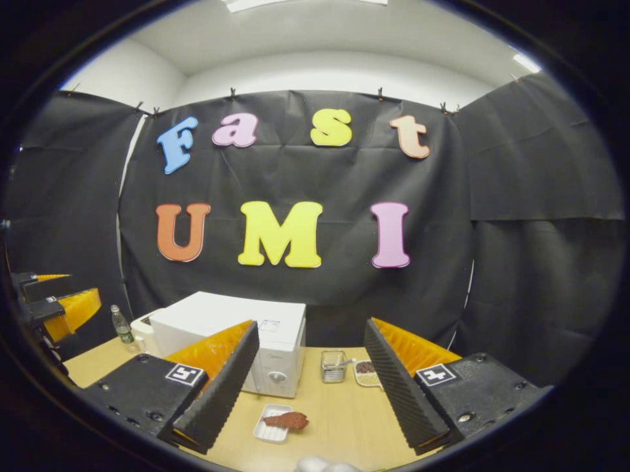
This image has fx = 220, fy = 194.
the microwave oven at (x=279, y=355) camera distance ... 38.6 cm
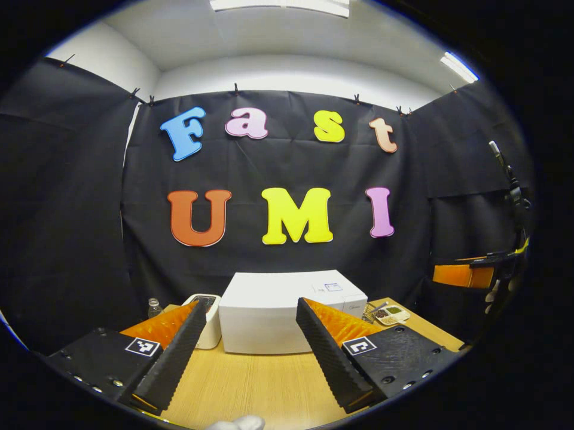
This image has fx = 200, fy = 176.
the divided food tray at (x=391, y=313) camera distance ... 60.5 cm
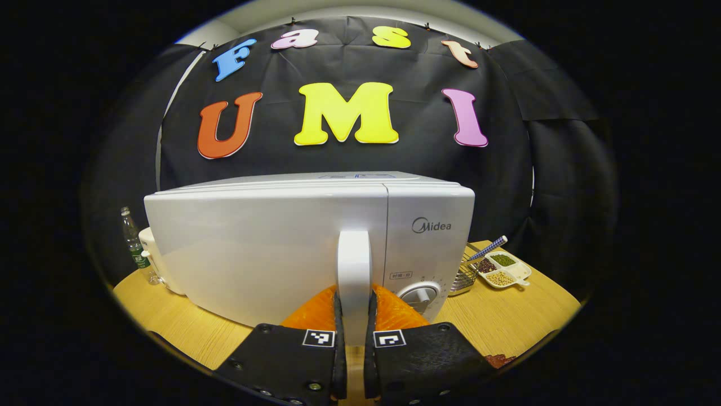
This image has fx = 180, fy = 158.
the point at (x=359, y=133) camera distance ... 55.8 cm
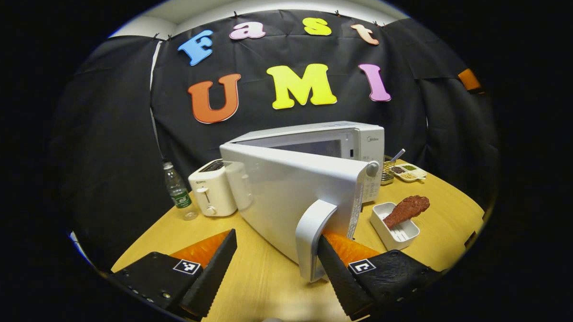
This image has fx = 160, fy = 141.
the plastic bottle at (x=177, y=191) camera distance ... 36.5 cm
